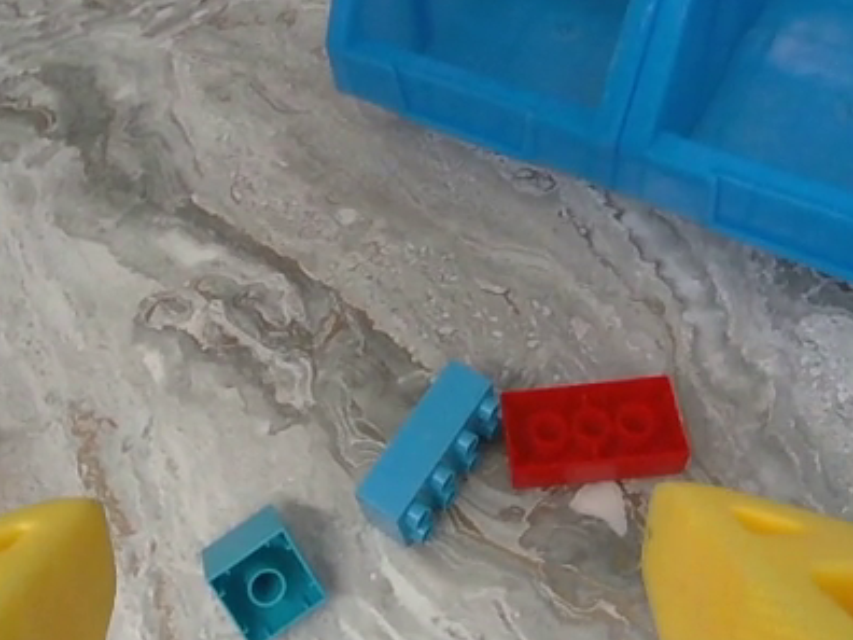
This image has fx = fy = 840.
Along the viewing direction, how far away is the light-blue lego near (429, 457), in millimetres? approximately 302 mm
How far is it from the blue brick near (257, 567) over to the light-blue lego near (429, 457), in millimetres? approximately 72 mm
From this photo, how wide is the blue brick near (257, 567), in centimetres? approximately 3.1 cm
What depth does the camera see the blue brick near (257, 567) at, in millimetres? approximately 295 mm
